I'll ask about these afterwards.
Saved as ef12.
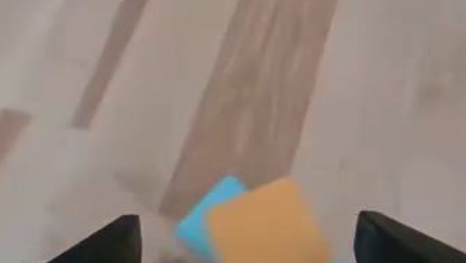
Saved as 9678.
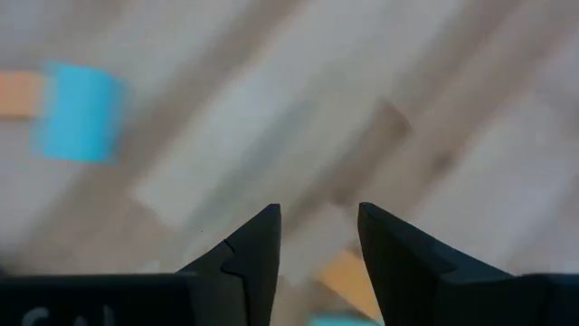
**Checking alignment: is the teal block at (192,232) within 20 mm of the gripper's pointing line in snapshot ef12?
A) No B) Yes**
A) No

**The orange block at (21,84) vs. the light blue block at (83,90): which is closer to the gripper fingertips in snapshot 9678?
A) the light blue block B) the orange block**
A) the light blue block

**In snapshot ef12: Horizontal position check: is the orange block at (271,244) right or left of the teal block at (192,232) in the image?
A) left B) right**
B) right

